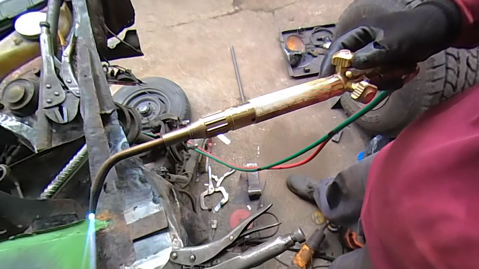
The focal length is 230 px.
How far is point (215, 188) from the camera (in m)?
1.359
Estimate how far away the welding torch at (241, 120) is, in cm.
24.6
